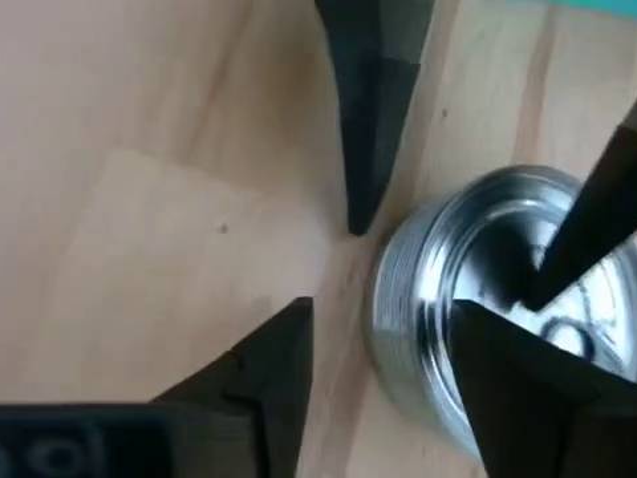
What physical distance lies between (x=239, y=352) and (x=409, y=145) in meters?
0.105

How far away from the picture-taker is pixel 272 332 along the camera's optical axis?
8.4 centimetres

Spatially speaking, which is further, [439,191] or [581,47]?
[581,47]

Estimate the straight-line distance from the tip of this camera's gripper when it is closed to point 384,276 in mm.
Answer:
24

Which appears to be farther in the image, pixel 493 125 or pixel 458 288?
pixel 493 125

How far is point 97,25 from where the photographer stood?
0.127 meters

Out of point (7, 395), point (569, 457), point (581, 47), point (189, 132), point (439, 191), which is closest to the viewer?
point (569, 457)

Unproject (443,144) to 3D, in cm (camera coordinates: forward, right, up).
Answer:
(15.8, 4.6, 3.5)

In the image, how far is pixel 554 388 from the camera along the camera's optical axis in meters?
0.061

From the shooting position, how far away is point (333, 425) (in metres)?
0.131

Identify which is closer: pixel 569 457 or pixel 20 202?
pixel 569 457

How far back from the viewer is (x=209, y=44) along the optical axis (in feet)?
0.446

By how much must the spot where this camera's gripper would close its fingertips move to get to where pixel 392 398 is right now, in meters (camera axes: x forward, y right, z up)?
(0.028, 0.008, -0.032)

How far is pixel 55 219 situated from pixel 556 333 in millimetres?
142

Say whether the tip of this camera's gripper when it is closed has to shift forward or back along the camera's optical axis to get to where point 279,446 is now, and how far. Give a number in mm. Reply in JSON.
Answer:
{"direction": "back", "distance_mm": 37}

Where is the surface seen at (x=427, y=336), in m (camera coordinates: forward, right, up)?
(0.110, 0.028, -0.025)

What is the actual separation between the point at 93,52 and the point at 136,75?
0.012 m

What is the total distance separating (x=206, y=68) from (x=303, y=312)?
0.085 m

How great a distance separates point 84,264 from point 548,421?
11.3 cm

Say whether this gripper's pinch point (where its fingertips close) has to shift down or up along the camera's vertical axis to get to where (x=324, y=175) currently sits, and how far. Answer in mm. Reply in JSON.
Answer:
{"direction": "up", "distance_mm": 40}

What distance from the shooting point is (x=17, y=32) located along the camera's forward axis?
12.0 centimetres

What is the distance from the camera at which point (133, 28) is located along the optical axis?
0.130 meters

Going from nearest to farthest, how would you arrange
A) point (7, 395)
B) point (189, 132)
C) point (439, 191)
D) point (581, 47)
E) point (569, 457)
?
1. point (569, 457)
2. point (7, 395)
3. point (189, 132)
4. point (439, 191)
5. point (581, 47)

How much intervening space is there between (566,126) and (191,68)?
149mm

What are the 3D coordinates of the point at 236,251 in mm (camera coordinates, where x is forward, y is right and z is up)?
(130, -24, -4)

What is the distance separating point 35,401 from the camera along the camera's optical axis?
0.360ft

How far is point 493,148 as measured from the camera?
0.539 ft
